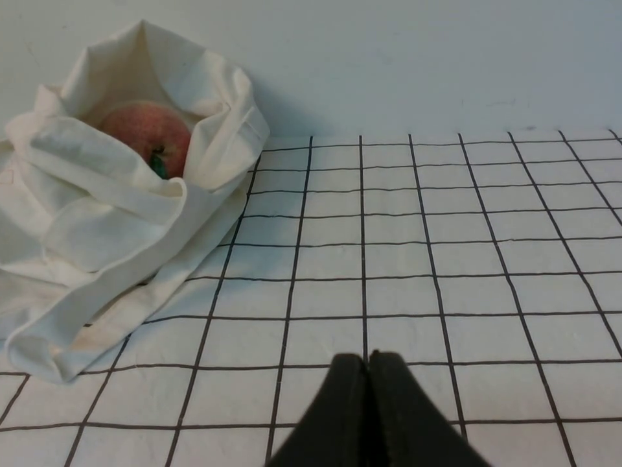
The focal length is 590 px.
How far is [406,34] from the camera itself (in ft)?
1.696

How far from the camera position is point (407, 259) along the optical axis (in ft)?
1.335

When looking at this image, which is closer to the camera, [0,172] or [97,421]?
[97,421]

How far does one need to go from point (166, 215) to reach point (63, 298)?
77mm

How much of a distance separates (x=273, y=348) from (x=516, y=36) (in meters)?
0.355

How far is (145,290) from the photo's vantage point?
0.379m

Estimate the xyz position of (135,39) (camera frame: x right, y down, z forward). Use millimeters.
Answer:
(-141, -157, 491)

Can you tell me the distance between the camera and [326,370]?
33.0 cm

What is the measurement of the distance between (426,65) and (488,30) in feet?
0.199

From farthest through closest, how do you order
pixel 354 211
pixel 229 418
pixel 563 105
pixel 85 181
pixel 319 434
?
pixel 563 105
pixel 354 211
pixel 85 181
pixel 229 418
pixel 319 434

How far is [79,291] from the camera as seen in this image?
338 millimetres

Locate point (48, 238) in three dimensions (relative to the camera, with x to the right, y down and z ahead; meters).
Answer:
(-0.152, 0.003, 0.354)

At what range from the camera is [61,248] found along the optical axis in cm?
35.7

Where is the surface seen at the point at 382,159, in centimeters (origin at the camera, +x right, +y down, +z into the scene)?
(6.5, -6.7, 53.3)

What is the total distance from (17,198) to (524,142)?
0.420 metres

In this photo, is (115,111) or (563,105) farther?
(563,105)

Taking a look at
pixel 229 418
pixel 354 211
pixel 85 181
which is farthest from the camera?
pixel 354 211

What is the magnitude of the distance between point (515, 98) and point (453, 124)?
0.200 feet

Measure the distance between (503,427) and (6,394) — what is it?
27.0 cm

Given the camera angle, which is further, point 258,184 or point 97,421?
point 258,184

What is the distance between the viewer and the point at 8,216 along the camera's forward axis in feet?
1.245

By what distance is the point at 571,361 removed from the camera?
0.319 m

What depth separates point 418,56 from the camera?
528mm
